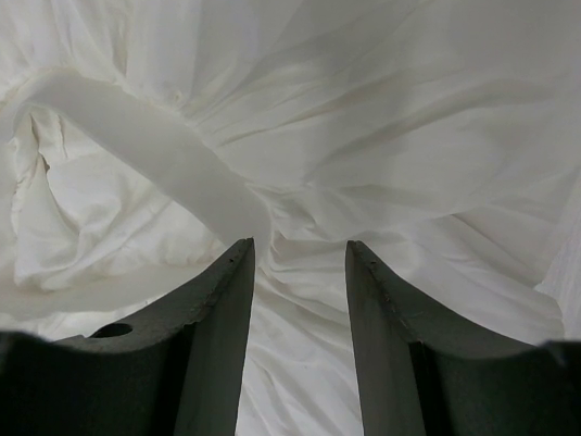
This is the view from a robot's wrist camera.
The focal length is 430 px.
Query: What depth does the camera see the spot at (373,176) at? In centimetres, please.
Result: 22.9
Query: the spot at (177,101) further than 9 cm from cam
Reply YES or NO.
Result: YES.
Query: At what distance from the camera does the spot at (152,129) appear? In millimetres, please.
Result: 210
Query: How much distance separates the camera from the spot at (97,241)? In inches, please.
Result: 11.0
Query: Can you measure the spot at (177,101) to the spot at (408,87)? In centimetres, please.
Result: 10.7
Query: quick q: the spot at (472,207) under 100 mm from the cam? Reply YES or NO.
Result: NO.
